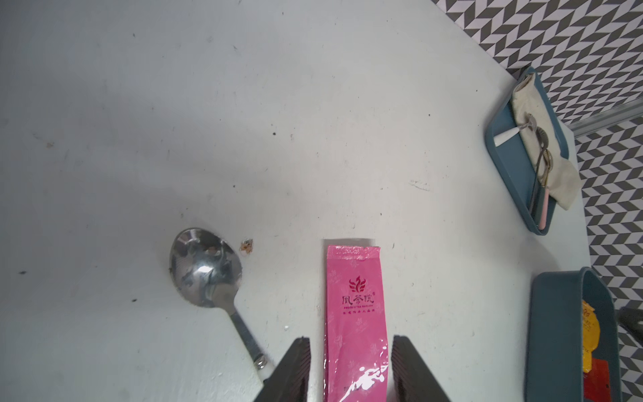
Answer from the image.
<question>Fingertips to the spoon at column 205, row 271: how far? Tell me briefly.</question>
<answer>Close to 0.096 m.</answer>
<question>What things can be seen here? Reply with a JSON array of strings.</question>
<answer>["metal spoon", "pink packet", "blue tray", "light-coloured cloth", "utensils in the tray", "blue bin", "yellow and red items in the bin", "black gripper fingers", "pale tabletop", "black, white and grey patterned surface"]</answer>
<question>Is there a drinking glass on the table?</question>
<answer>No, there isn't one.</answer>
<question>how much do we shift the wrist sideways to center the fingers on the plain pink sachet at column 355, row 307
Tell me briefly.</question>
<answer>For the plain pink sachet at column 355, row 307: 0.023 m right.</answer>
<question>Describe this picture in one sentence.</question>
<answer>A metal spoon and a pink packet with a dark logo lie on a speckled pale tabletop in front of two black gripper fingers, with a blue tray of utensils and a blue bin off to the right.</answer>
